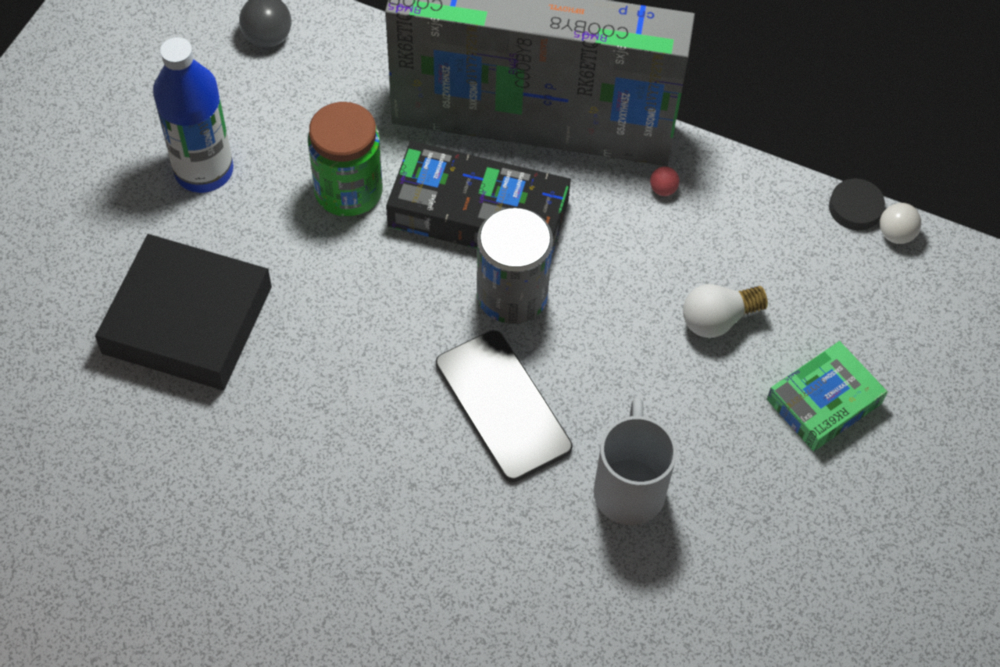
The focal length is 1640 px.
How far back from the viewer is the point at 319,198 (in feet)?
5.668

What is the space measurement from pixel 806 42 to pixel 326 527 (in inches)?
67.24

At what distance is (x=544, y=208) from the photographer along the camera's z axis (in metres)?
1.698

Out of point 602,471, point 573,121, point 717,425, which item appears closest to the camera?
point 602,471

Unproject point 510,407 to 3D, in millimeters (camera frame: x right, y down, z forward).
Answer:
(10, 73, 1620)

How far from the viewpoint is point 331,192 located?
5.565ft

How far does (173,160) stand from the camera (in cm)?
171.6

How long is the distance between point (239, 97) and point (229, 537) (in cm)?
52.5

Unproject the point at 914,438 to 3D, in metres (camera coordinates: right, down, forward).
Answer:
(0.410, 0.104, 1.622)

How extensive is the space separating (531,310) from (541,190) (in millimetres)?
137

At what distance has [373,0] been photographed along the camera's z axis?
296.8cm

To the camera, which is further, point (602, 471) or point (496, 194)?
point (496, 194)

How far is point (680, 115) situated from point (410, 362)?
133.3 centimetres

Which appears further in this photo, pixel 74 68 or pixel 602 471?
pixel 74 68

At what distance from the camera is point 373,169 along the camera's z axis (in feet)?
5.520

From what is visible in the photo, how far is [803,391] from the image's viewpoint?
1.614m

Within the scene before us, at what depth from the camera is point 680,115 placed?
112.33 inches
